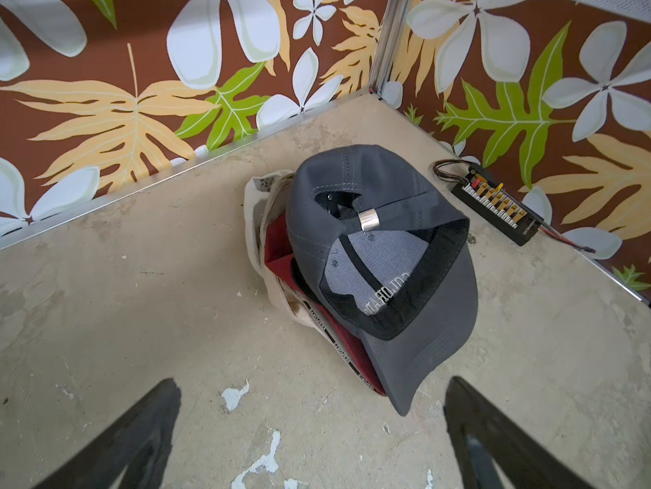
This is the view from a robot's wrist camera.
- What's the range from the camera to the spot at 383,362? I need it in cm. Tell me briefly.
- Estimated at 23.9 cm.
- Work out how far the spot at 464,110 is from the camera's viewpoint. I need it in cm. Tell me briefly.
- Estimated at 58.3 cm.
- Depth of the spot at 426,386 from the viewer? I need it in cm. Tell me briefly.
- Somewhere near 33.3 cm.
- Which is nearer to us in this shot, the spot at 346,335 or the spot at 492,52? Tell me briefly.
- the spot at 346,335
